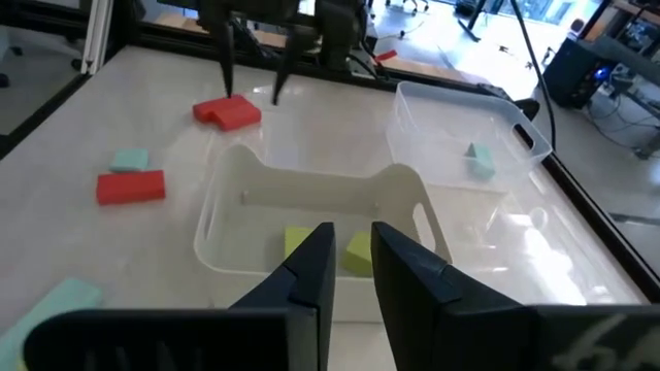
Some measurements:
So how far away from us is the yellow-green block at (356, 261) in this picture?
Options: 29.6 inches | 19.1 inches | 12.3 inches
12.3 inches
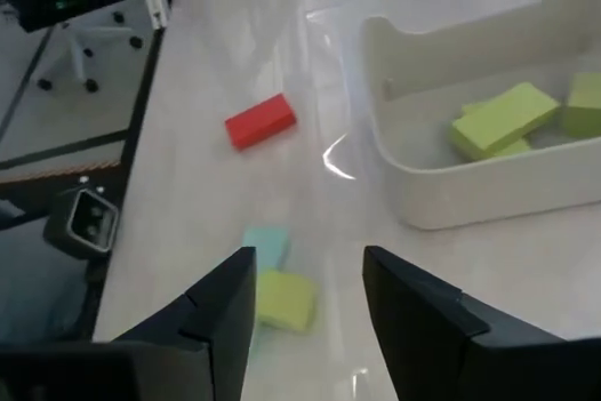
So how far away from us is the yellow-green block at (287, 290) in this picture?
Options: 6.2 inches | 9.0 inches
9.0 inches
